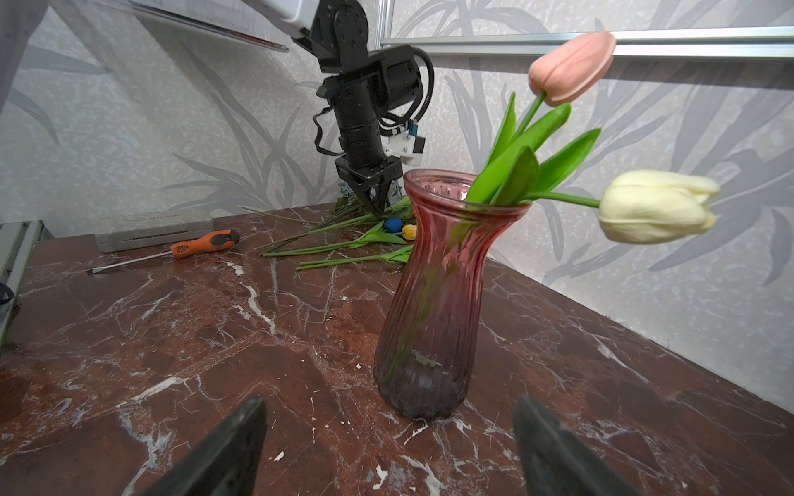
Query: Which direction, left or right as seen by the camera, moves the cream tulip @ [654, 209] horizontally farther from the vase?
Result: right
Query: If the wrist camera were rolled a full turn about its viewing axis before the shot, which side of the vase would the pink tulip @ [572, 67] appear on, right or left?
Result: right
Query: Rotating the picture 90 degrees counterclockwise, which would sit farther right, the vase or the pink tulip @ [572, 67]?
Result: the vase
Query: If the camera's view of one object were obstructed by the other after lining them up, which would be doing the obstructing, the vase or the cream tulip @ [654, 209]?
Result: the cream tulip
